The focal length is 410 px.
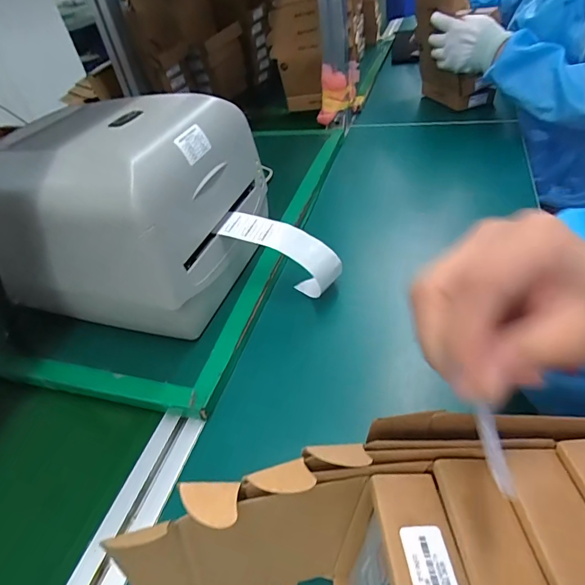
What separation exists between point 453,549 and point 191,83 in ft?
3.109

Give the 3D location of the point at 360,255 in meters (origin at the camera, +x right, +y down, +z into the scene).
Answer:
(0.159, -0.086, 0.963)

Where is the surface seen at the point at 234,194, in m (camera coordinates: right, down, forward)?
(-0.060, -0.103, 0.431)

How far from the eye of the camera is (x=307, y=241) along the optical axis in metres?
0.421

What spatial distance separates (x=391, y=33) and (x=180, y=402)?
120.1cm

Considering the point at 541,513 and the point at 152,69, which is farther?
the point at 152,69

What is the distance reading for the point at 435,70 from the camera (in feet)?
2.362

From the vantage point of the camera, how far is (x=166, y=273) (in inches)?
13.37

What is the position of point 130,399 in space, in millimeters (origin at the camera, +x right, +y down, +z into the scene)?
(-145, 96, 369)

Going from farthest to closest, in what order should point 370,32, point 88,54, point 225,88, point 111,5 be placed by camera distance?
point 88,54, point 370,32, point 225,88, point 111,5

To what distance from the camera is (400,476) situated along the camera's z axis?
175 mm

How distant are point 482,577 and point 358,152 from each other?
73.8 cm

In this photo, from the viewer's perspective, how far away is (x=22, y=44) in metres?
1.395

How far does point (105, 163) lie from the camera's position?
0.319 m

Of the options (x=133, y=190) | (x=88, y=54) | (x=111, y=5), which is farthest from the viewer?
(x=88, y=54)

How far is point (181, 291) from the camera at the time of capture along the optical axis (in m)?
0.357

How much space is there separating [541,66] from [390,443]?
25.56 inches

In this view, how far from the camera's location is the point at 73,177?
1.058ft

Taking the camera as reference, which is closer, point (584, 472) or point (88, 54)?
point (584, 472)

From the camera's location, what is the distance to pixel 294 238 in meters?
0.415

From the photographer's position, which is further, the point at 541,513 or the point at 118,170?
the point at 118,170

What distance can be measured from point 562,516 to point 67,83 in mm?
1901

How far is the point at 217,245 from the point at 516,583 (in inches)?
13.33
